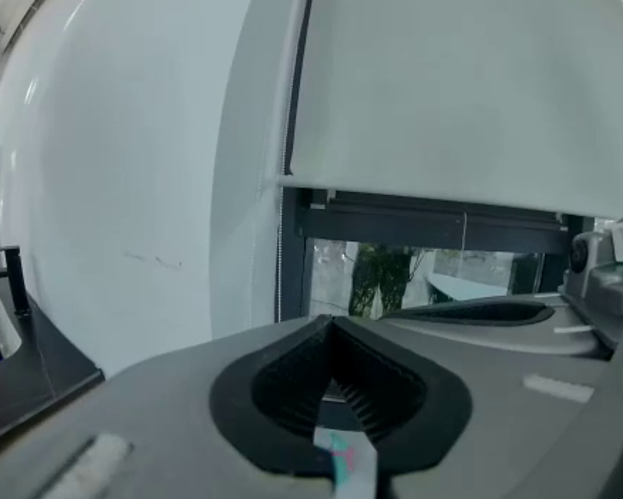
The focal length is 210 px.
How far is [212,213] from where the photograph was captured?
0.705 ft

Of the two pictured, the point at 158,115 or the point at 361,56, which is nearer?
the point at 158,115

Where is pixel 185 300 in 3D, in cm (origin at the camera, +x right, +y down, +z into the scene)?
(-14.8, 6.4, 23.9)

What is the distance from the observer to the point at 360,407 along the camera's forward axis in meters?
0.093

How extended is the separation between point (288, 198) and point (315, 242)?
207 mm

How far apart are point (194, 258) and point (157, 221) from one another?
0.068 metres

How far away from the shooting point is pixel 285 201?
0.418 metres

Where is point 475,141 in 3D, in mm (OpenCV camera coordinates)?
(307, -193, 302)

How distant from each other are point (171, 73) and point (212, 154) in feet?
0.462

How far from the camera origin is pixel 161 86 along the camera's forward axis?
19.5 cm

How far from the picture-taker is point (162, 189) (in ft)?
0.713

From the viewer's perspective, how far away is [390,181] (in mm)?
346

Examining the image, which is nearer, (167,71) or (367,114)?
(167,71)

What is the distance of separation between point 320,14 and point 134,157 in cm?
45.7

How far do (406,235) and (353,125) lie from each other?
24.8 cm

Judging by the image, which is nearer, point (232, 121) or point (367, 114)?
point (232, 121)

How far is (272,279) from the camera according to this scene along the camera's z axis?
437 mm

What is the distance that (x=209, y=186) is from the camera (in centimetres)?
20.5

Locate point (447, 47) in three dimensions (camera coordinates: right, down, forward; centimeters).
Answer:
(27.0, -39.6, 26.4)

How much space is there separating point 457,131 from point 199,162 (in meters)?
0.420

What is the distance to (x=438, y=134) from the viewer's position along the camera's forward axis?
12.32 inches
